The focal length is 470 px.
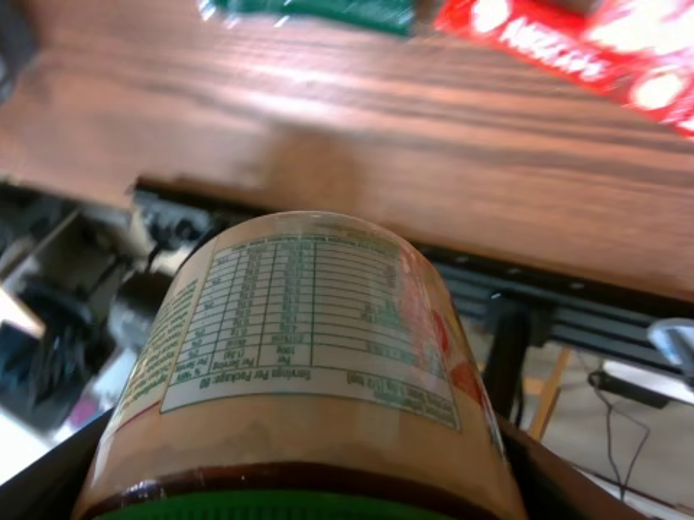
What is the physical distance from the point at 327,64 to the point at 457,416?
0.268 metres

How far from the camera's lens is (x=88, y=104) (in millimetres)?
427

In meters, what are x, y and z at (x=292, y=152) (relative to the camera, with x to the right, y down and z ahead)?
(-0.043, -0.084, 0.362)

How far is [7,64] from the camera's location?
1.216ft

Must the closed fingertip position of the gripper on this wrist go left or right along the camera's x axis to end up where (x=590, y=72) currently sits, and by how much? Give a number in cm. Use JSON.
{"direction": "right", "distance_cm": 12.6}

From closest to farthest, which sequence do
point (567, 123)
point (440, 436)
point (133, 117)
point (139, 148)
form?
point (440, 436) → point (567, 123) → point (133, 117) → point (139, 148)

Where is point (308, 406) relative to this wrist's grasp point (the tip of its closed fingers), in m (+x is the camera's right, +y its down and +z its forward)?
(0.004, -0.014, -0.030)

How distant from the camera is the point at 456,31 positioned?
0.819 ft

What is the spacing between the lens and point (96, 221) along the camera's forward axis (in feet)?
5.216

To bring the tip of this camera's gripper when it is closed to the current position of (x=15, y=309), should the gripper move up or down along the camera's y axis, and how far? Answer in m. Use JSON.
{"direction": "down", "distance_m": 0.128}

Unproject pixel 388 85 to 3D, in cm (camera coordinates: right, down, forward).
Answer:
(2.5, -10.6, 28.9)

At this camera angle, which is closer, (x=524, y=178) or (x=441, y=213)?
(x=524, y=178)

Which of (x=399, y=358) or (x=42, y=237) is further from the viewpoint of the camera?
(x=42, y=237)

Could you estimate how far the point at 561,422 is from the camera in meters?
1.481

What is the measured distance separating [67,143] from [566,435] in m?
1.573

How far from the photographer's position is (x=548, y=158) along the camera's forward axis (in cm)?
28.1

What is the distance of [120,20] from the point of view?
1.109 feet

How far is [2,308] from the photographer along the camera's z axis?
1472mm

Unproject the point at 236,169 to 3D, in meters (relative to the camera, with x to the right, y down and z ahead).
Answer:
(-0.098, -0.080, 0.407)

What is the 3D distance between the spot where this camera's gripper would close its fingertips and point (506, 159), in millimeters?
243

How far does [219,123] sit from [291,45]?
10.7 cm

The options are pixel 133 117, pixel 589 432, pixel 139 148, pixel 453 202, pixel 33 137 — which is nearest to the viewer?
pixel 453 202

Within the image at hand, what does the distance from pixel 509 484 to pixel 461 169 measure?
263 mm

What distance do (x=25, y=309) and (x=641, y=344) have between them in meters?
1.651

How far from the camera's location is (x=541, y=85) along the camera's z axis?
0.254 metres

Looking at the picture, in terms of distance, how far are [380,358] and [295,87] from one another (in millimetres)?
280

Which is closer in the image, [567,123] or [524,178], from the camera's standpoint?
[567,123]
